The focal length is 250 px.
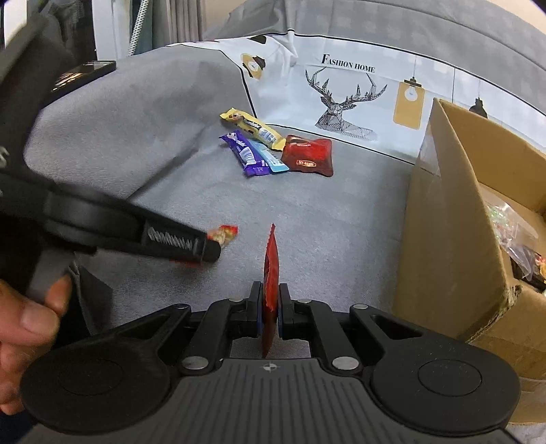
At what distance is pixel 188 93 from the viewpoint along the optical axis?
320 mm

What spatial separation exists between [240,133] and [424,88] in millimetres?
418

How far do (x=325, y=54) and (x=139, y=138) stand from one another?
474 mm

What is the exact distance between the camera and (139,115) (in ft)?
0.867

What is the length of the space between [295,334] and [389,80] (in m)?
0.574

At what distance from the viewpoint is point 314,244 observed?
24.9cm

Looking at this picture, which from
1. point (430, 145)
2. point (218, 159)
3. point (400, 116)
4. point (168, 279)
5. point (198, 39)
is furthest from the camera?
point (198, 39)

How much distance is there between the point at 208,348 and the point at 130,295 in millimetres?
177

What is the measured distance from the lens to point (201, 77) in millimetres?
328

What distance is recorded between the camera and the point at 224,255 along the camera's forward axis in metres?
0.236

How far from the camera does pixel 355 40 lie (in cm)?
45.7

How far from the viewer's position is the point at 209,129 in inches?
15.37

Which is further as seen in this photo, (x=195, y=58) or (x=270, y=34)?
(x=270, y=34)

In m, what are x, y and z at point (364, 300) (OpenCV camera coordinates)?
(0.081, 0.062, 0.204)

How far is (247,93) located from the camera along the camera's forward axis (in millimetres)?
420

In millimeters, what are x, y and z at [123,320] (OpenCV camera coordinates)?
(-125, 78, 181)

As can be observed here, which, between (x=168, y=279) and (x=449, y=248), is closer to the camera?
(x=449, y=248)
